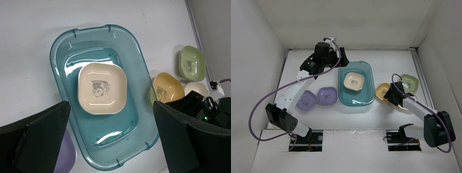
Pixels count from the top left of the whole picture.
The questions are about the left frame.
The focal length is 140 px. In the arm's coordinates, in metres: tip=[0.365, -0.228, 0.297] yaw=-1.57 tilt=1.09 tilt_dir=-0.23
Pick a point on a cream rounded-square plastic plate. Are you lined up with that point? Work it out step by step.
Cream rounded-square plastic plate: at (102, 88)
Where the gripper would land if it went straight down: (75, 107)
Error right in the picture ≈ 0.075 m
Error up in the picture ≈ 0.057 m
Picture right, in the arm's axes = (cos(yaw), sin(yaw)) = (cos(-1.57), sin(-1.57)) = (0.001, -1.000)
Picture up, in the arm's axes = (-sin(yaw), cos(yaw)) = (1.000, 0.001)
Move = error right × picture right + error up × picture up = 0.075 × (0.001, -1.000) + 0.057 × (1.000, 0.001) = (0.057, -0.075) m
Target = tip + move = (0.365, -0.228) + (0.057, -0.075) = (0.422, -0.303) m
Distance to move = √(0.057² + (-0.075)²) = 0.094 m
Lined up (within 0.02 m)? 0.094 ≥ 0.02, so no
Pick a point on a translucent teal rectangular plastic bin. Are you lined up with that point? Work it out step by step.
Translucent teal rectangular plastic bin: at (139, 93)
Where the gripper would land if it went straight down: (75, 107)
Error right in the picture ≈ 0.198 m
Error up in the picture ≈ 0.046 m
Picture right, in the arm's axes = (cos(yaw), sin(yaw)) = (cos(-1.57), sin(-1.57)) = (0.001, -1.000)
Picture up, in the arm's axes = (-sin(yaw), cos(yaw)) = (1.000, 0.001)
Move = error right × picture right + error up × picture up = 0.198 × (0.001, -1.000) + 0.046 × (1.000, 0.001) = (0.046, -0.198) m
Target = tip + move = (0.365, -0.228) + (0.046, -0.198) = (0.411, -0.426) m
Distance to move = √(0.046² + (-0.198)²) = 0.203 m
Lined up (within 0.02 m)? 0.203 ≥ 0.02, so no
